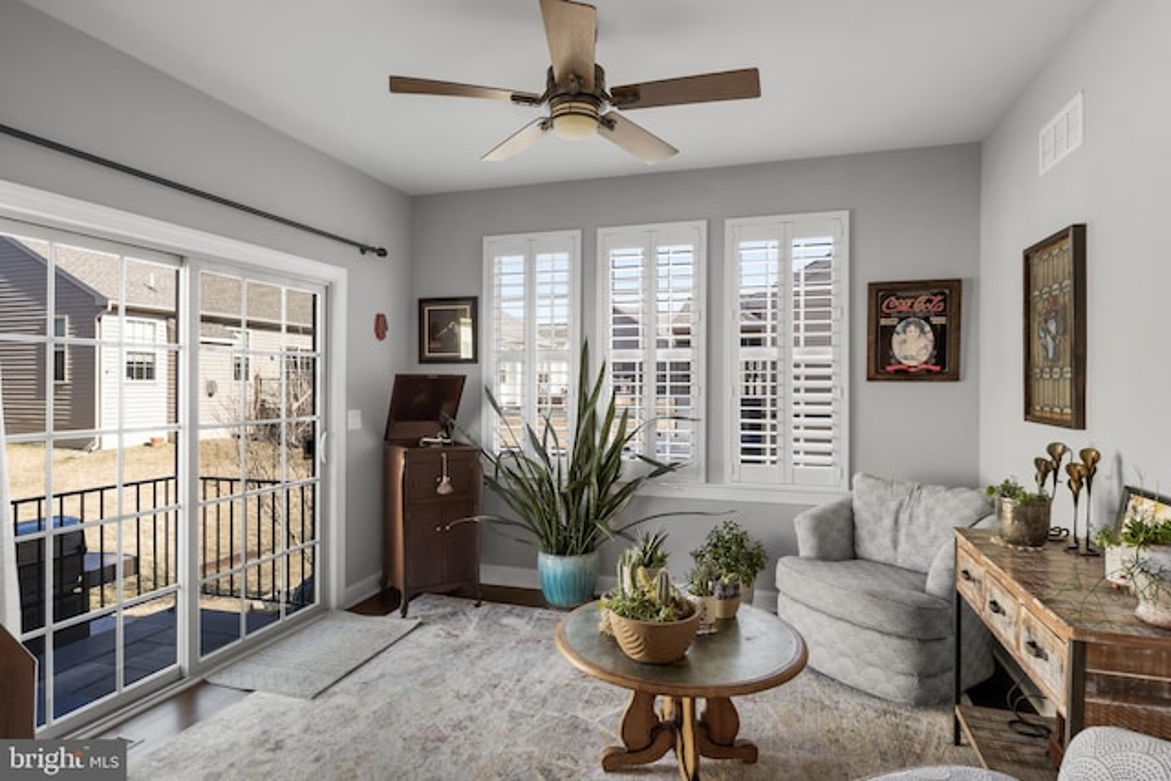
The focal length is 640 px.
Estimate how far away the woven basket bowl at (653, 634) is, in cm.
200.2
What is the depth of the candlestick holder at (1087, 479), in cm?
218.8
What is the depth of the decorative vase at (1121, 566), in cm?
167.8
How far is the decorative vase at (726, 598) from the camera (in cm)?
241.2
